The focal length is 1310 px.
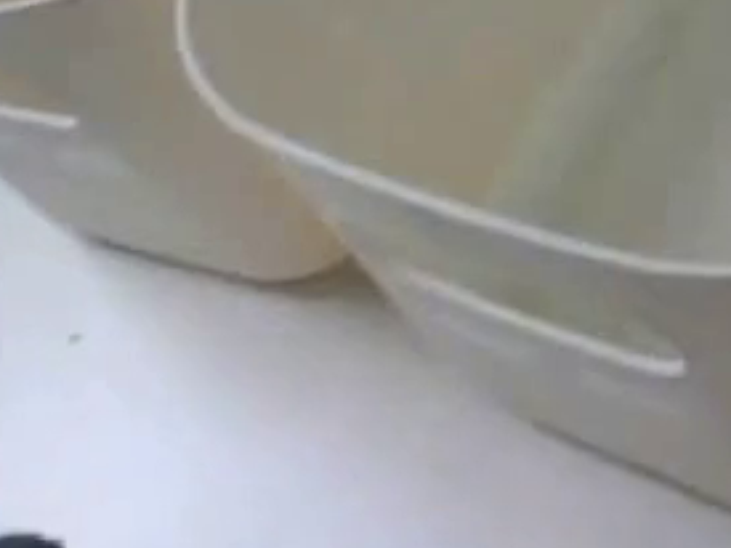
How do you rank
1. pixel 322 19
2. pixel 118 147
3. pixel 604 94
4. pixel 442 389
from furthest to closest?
1. pixel 604 94
2. pixel 442 389
3. pixel 118 147
4. pixel 322 19

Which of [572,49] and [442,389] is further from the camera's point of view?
[572,49]

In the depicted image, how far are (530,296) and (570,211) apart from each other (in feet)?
0.42

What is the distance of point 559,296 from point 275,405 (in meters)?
0.18

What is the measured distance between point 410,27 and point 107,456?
162mm

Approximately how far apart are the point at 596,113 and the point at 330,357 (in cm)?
11.1

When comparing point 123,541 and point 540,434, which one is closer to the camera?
point 540,434

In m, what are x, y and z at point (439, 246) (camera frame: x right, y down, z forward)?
(0.014, -0.005, 0.241)

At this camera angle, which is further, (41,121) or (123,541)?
(123,541)

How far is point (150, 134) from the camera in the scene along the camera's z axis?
33.4 cm

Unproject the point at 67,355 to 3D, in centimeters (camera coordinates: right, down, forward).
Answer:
(-9.6, 2.6, 43.3)

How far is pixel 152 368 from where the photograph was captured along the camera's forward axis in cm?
41.7

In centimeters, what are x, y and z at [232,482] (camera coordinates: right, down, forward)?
(-3.8, 6.0, 38.3)

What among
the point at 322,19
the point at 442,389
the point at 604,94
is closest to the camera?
the point at 322,19

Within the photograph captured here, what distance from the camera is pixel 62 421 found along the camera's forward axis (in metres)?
0.42

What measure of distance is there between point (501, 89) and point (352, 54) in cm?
7.0

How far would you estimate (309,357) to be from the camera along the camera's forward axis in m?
0.40

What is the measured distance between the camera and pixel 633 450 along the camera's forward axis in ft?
1.04

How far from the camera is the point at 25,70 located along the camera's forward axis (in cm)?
32.2

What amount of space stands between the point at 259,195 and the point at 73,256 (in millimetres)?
119

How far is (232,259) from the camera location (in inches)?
15.77

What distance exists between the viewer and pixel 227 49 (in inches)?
11.10

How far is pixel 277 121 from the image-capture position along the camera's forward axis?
29.6 cm
